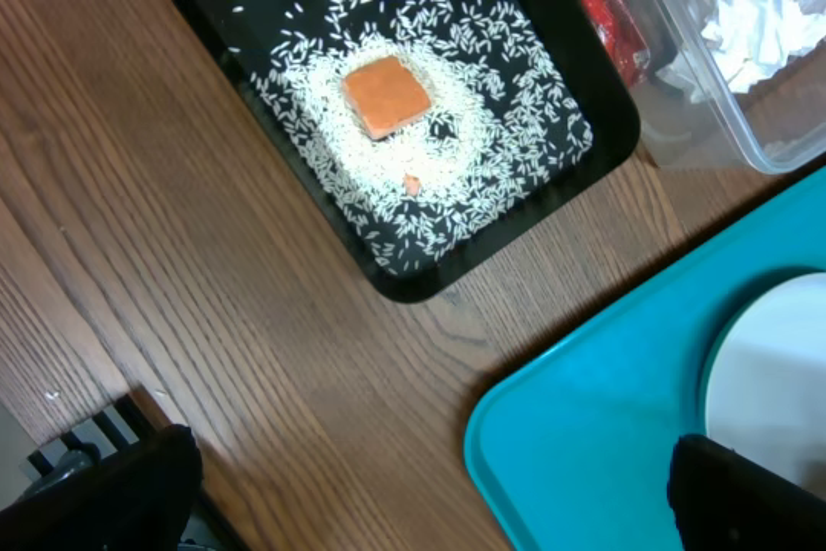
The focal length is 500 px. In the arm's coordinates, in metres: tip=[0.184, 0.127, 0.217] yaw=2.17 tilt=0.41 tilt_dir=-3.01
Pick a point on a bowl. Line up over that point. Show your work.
Bowl: at (812, 407)
Going straight down, the gripper lands at: (367, 296)
Offset right in the picture ≈ 0.338 m
Offset up in the picture ≈ -0.090 m
Picture right, in the arm's axes = (cos(yaw), sin(yaw)) = (cos(2.17), sin(2.17)) = (-0.564, 0.826)
Picture up, in the arm's axes = (-sin(yaw), cos(yaw)) = (-0.826, -0.564)
Move = offset right · picture right + offset up · picture up = 0.338 · (-0.564, 0.826) + (-0.090) · (-0.826, -0.564) = (-0.116, 0.330) m
Goal = tip + move = (0.184, 0.127) + (-0.116, 0.330) = (0.068, 0.457) m
Length of the move = √((-0.116)² + 0.330²) = 0.350 m
Already lined up (within 0.02 m)? 0.350 ≥ 0.02, so no
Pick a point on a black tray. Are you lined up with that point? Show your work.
Black tray: at (562, 25)
Going straight down, the gripper lands at: (367, 296)
Offset right in the picture ≈ 0.115 m
Offset up in the picture ≈ 0.166 m
Picture right, in the arm's axes = (cos(yaw), sin(yaw)) = (cos(2.17), sin(2.17)) = (-0.564, 0.826)
Picture up, in the arm's axes = (-sin(yaw), cos(yaw)) = (-0.826, -0.564)
Move = offset right · picture right + offset up · picture up = 0.115 · (-0.564, 0.826) + 0.166 · (-0.826, -0.564) = (-0.202, 0.001) m
Goal = tip + move = (0.184, 0.127) + (-0.202, 0.001) = (-0.018, 0.128) m
Length of the move = √((-0.202)² + 0.001²) = 0.202 m
Lined up (within 0.02 m)? 0.202 ≥ 0.02, so no
